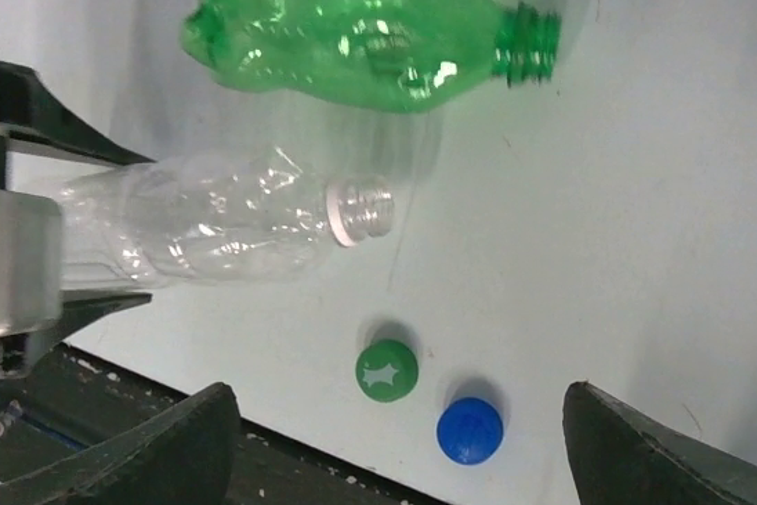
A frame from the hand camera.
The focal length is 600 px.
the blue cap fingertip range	5 inches.
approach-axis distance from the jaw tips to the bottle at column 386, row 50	6 inches.
